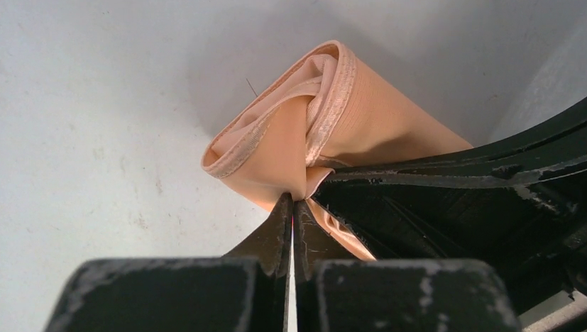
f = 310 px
I'm trying to tell which is farther from the camera, the surface at (120,117) or the surface at (13,274). Answer: the surface at (13,274)
please estimate depth for the surface at (52,244) Answer: ~19.0 cm
Who's farther from the camera here, the surface at (221,62) or the surface at (278,258)? Answer: the surface at (221,62)
quick q: the surface at (34,202) farther from cam than the surface at (277,149)? Answer yes or no. Answer: yes
